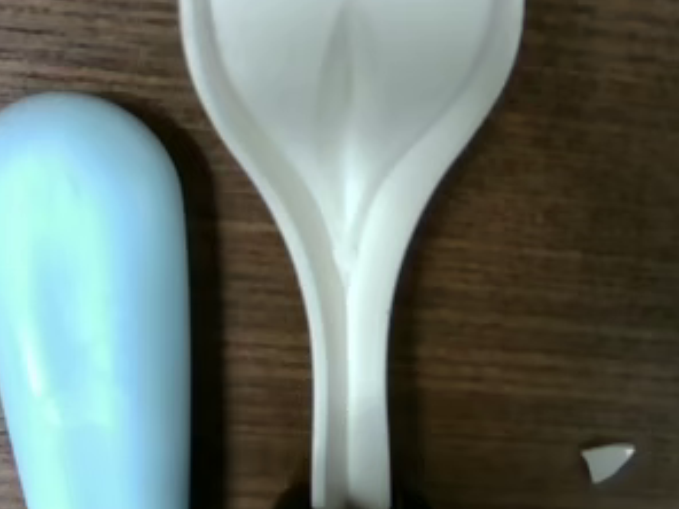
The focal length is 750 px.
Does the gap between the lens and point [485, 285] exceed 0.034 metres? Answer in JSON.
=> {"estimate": true}
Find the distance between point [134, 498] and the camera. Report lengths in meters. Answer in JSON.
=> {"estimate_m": 0.083}
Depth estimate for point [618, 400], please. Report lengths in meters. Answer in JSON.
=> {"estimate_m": 0.091}
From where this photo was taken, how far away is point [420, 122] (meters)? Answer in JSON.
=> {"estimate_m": 0.075}
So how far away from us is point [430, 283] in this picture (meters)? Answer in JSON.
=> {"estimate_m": 0.085}
